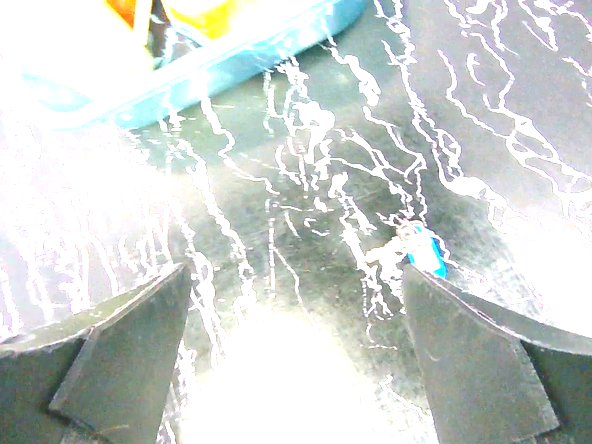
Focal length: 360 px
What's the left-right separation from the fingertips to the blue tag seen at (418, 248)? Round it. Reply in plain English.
Something like 0.10 meters to the right.

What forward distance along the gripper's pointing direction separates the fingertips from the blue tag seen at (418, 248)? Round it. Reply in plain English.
0.09 meters forward.

